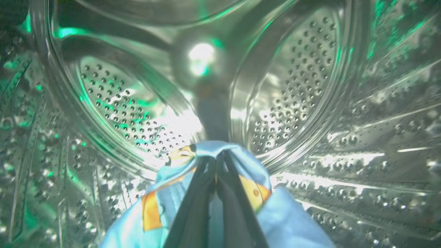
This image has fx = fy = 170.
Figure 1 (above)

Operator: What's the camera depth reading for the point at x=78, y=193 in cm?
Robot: ~23 cm
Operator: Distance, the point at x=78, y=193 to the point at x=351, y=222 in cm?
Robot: ~36 cm
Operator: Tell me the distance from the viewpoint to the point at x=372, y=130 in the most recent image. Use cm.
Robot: ~22 cm
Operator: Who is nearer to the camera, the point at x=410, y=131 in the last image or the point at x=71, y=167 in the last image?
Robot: the point at x=410, y=131 in the last image
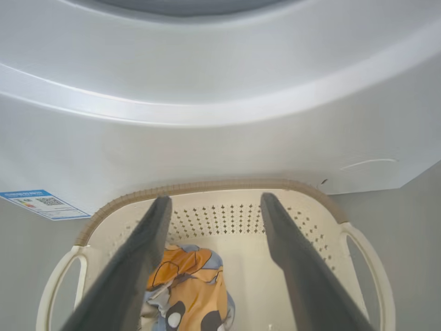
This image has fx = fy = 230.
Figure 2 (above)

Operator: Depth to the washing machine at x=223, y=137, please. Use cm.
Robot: ~21 cm
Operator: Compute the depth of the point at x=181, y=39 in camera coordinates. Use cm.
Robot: ~15 cm
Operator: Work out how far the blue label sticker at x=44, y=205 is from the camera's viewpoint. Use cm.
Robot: ~30 cm
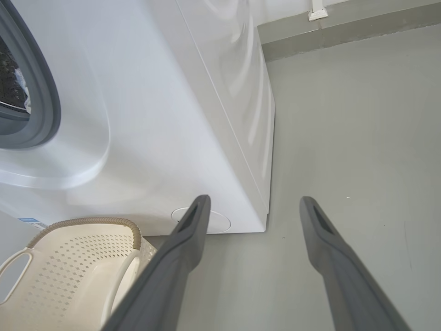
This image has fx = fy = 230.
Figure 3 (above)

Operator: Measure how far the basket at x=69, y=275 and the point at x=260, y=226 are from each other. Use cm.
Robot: ~43 cm
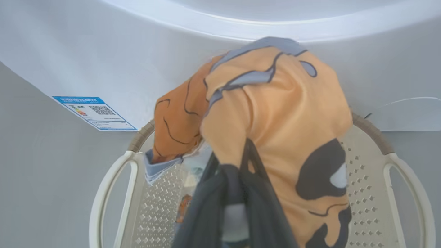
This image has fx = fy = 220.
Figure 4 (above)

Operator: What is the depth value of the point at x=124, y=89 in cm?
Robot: ~26 cm
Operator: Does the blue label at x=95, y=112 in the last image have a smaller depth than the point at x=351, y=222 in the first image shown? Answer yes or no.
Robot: no
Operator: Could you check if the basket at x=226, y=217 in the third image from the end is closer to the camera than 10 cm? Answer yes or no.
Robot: no
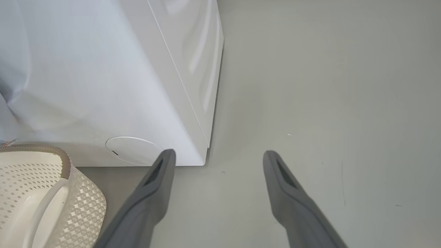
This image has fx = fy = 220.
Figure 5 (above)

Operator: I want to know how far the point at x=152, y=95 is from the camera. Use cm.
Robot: ~25 cm
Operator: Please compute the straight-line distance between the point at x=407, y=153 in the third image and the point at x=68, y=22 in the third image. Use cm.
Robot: ~53 cm
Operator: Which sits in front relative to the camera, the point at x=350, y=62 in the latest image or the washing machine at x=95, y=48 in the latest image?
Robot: the washing machine at x=95, y=48 in the latest image
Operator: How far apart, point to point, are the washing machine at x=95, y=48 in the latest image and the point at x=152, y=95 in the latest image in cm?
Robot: ~7 cm
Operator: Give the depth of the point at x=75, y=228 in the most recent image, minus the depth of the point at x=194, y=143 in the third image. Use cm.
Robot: 7 cm
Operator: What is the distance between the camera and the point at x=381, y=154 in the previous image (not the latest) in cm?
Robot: ~22 cm
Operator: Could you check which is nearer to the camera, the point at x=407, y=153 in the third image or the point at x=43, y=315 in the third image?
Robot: the point at x=407, y=153 in the third image
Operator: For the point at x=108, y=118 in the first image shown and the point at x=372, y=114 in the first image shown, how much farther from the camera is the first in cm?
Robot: ~8 cm
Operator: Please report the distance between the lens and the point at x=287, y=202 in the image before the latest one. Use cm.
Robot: ~10 cm
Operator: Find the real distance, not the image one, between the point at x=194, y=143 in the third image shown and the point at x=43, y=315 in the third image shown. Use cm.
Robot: ~49 cm
